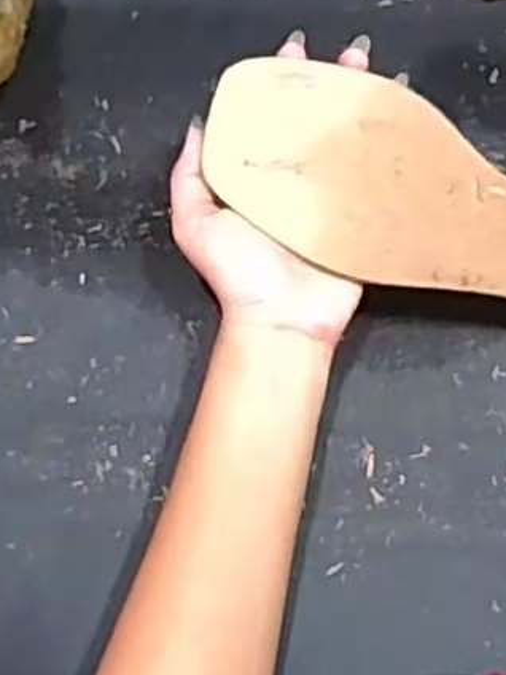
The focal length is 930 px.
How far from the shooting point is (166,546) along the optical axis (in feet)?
1.252

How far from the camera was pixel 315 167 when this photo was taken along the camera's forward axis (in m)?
0.397

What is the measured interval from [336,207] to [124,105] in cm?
17.9

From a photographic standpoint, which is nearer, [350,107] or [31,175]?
[350,107]

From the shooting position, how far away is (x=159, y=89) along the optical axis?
51.3 cm

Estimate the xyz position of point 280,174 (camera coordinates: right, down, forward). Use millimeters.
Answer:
(12, -70, 399)

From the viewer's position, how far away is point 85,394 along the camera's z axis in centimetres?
44.9

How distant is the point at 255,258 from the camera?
0.390 metres

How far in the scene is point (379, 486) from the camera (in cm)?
42.6

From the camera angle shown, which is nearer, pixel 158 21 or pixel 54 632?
pixel 54 632

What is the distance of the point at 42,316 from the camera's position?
46.2 cm

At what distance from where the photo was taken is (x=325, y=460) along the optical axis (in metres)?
0.431

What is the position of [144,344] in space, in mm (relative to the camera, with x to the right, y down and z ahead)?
(-52, 3, 452)

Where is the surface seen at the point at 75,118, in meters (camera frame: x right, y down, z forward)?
(-0.098, -0.121, 0.521)

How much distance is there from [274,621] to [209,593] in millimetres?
33

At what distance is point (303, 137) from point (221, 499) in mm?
157

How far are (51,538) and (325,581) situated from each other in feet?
0.421

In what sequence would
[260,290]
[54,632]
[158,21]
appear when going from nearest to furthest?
1. [260,290]
2. [54,632]
3. [158,21]

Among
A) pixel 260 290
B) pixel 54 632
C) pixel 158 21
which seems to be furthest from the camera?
pixel 158 21

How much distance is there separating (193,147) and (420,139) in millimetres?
100

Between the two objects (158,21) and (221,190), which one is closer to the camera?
(221,190)

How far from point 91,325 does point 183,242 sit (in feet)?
0.274

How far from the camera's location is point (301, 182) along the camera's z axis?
0.397 meters
